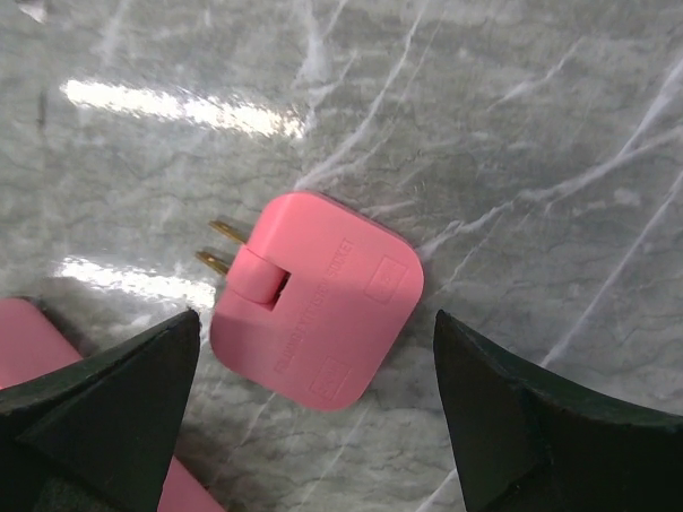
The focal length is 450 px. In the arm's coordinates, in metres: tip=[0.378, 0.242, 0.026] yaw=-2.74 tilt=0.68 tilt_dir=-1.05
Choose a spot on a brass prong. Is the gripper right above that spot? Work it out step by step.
Brass prong: pixel (216, 265)
Spot straight below the gripper: (313, 323)
Offset right in the picture: about -0.035 m
Offset up in the picture: about 0.018 m
Picture right, in the arm's axes = (cos(yaw), sin(yaw)) = (cos(-2.74), sin(-2.74)) = (-0.920, -0.391)
Picture up, in the arm's axes = (-sin(yaw), cos(yaw)) = (0.391, -0.920)
Move = offset right * picture right + offset up * picture up = -0.035 * (-0.920, -0.391) + 0.018 * (0.391, -0.920) = (0.039, -0.003) m
New position = tip + move = (0.378, 0.242) + (0.039, -0.003) = (0.417, 0.239) m
Length of the move = sqrt(0.039^2 + (-0.003)^2) = 0.039 m
Lined up (within 0.02 m)? 0.039 >= 0.02, so no
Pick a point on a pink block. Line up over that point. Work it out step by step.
Pink block: pixel (10, 345)
Spot straight below the gripper: (313, 323)
Offset right in the picture: about -0.098 m
Offset up in the picture: about -0.005 m
Picture right, in the arm's axes = (cos(yaw), sin(yaw)) = (cos(-2.74), sin(-2.74)) = (-0.920, -0.391)
Picture up, in the arm's axes = (-sin(yaw), cos(yaw)) = (0.391, -0.920)
Move = offset right * picture right + offset up * picture up = -0.098 * (-0.920, -0.391) + (-0.005) * (0.391, -0.920) = (0.088, 0.043) m
New position = tip + move = (0.378, 0.242) + (0.088, 0.043) = (0.466, 0.285) m
Length of the move = sqrt(0.088^2 + 0.043^2) = 0.098 m
Already lined up (within 0.02 m)? 0.098 >= 0.02, so no
